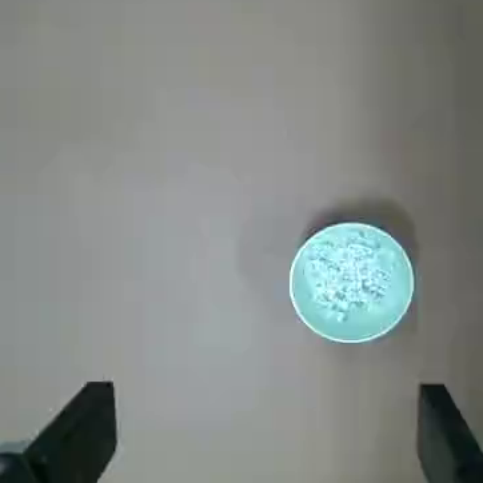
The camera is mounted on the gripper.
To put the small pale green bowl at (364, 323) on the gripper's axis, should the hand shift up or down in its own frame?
down
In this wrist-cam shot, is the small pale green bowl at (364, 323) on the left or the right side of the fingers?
right
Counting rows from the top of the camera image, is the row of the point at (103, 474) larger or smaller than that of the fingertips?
larger
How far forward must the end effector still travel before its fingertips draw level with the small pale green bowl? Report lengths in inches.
17 in
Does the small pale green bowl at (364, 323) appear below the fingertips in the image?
no
